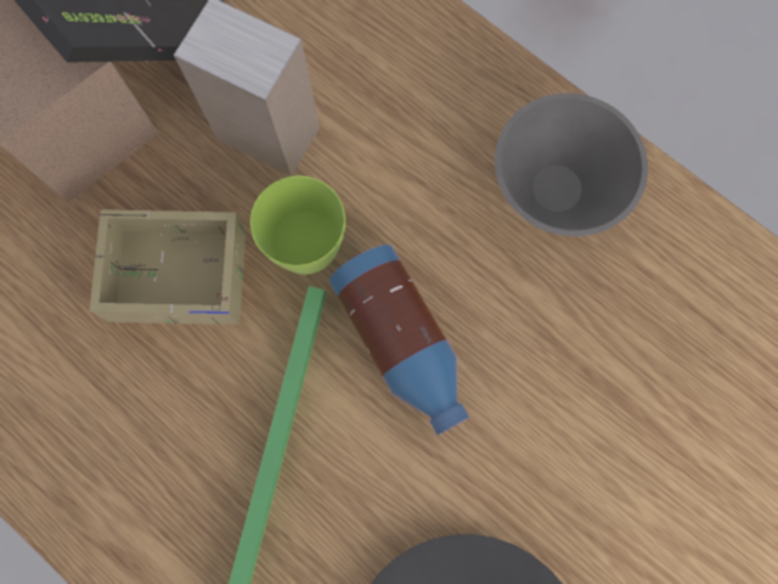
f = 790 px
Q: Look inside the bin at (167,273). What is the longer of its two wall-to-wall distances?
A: approx. 9.9 centimetres
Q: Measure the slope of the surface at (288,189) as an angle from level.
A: approx. 82°
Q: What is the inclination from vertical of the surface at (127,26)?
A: approx. 42°
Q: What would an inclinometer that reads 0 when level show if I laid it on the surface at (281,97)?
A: approx. 90°
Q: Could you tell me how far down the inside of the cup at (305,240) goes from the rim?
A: approx. 5.8 centimetres
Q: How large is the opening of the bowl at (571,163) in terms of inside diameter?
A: approx. 11.6 centimetres
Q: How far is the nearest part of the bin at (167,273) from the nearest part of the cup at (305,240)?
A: approx. 1.7 centimetres
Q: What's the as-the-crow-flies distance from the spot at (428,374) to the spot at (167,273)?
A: approx. 24.8 centimetres
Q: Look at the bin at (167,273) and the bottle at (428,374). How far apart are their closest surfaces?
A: approx. 7.9 centimetres
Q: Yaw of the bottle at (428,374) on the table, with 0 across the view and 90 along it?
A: approx. 61°
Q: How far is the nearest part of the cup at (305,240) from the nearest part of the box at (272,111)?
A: approx. 2.5 centimetres
